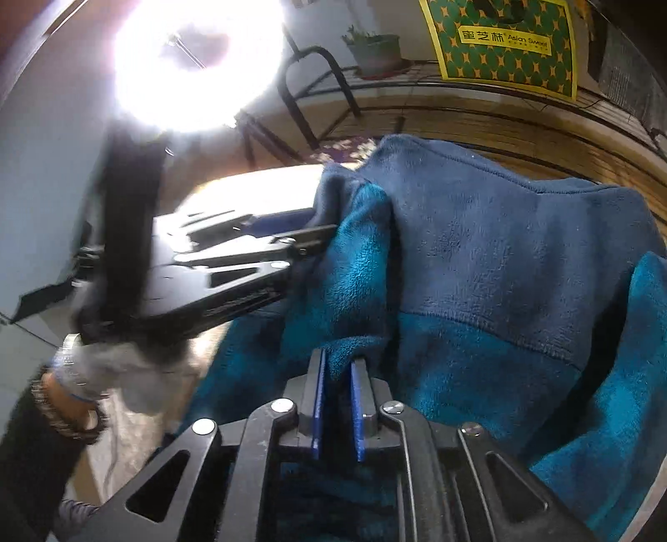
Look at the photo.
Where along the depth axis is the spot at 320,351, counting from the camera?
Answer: 4.4 in
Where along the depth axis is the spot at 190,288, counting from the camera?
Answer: 3.7 in
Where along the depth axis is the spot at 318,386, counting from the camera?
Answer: 3.6 in
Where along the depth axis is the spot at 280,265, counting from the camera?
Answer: 4.4 in
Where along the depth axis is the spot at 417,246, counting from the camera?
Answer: 5.2 in
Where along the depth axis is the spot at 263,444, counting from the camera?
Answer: 2.3 in
